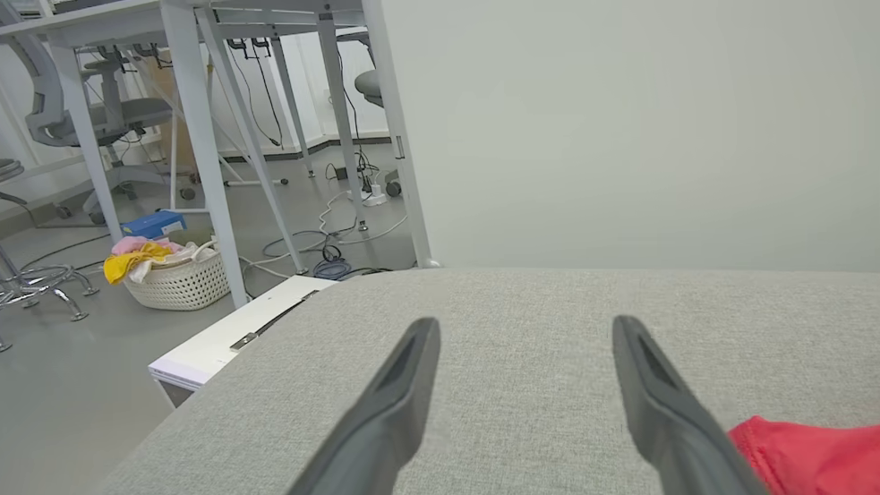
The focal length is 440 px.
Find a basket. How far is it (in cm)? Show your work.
Position in the image: (183, 286)
Edge pixels: (171, 267), (189, 309)
Apparent span = √((189 - 171)² + (309 - 267)²) = 46 px
Real span ≈ 12.6 cm
Distance from the camera = focal length · real span / apparent span = 440 · 12.6 / 46 = 120.5 cm
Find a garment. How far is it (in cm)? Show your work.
Position in the image: (119, 264)
Edge pixels: (105, 274), (162, 245)
Apparent span = √((162 - 105)² + (274 - 245)²) = 64 px
Real span ≈ 16.5 cm
Distance from the camera = focal length · real span / apparent span = 440 · 16.5 / 64 = 113.4 cm
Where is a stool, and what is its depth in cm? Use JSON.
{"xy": [16, 286], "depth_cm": 125.2}
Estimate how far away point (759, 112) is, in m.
0.54
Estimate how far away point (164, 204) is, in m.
2.23
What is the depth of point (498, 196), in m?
0.68
